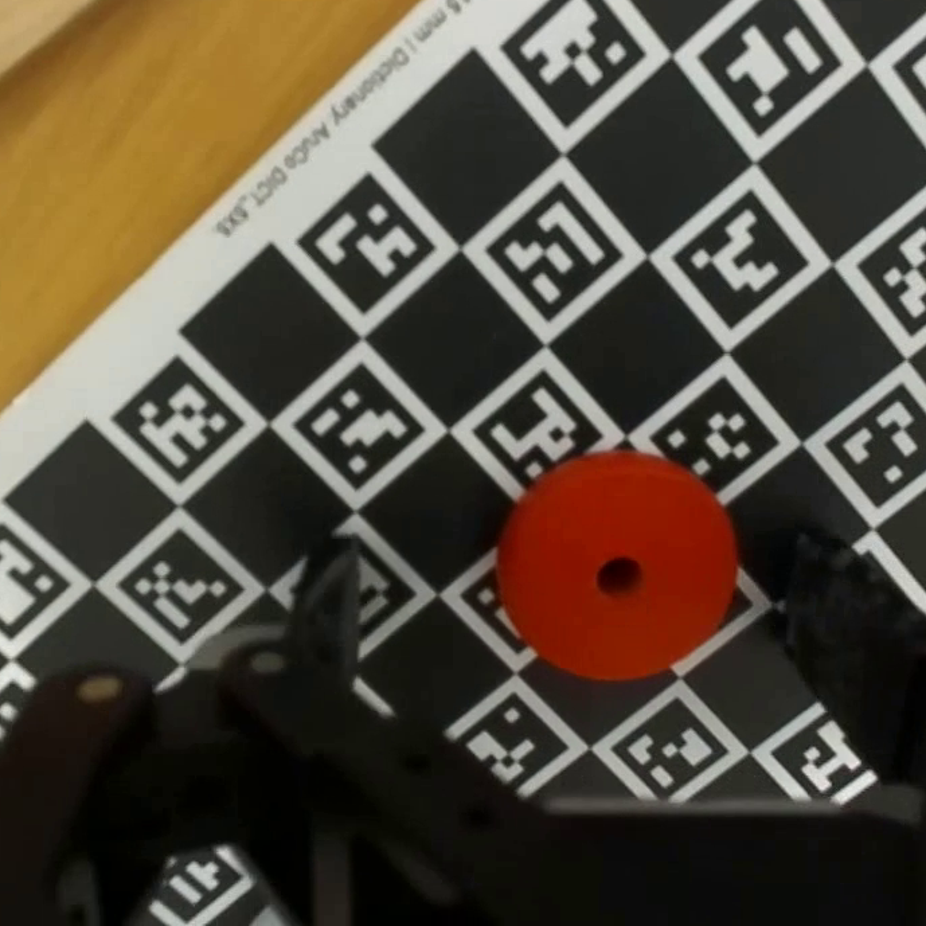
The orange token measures 4 cm across.
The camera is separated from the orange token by 16 cm.
